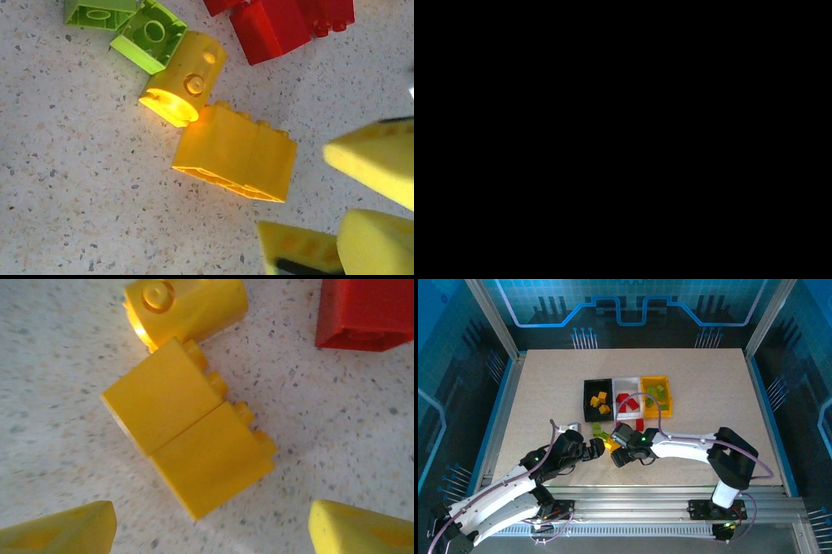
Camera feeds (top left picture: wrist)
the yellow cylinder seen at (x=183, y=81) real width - 1.1in
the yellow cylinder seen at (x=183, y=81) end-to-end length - 2.1in
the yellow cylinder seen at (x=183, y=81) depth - 7.8in
